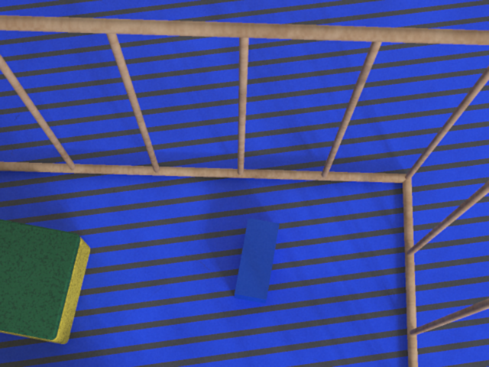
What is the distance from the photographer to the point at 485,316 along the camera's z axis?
43.8 centimetres

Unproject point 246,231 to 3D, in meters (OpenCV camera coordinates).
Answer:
(0.001, 0.027, 0.432)

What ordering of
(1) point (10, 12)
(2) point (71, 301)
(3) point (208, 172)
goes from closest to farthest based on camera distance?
(2) point (71, 301)
(3) point (208, 172)
(1) point (10, 12)

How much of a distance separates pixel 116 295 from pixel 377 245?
155 mm

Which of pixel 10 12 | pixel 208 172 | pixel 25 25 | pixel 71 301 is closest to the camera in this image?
pixel 25 25

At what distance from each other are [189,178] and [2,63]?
0.167 m

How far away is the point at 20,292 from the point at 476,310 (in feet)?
0.762

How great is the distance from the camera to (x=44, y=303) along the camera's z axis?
0.401 metres

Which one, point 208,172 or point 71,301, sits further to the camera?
point 208,172

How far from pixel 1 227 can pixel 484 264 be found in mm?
276

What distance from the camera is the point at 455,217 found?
34.9 cm

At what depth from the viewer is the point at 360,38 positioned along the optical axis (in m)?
0.278

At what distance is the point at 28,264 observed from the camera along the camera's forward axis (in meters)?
0.407

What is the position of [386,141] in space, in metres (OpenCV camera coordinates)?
(0.087, -0.026, 0.466)

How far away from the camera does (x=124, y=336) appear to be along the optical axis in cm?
43.2

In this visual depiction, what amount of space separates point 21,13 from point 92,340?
8.41 inches

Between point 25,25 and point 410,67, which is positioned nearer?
point 25,25

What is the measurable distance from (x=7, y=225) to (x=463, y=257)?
26.1 cm

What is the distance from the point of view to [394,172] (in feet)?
1.512

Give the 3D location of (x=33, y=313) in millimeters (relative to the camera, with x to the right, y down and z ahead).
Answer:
(-111, 68, 400)

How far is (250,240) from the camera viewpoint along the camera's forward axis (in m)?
0.430

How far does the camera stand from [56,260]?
0.408m
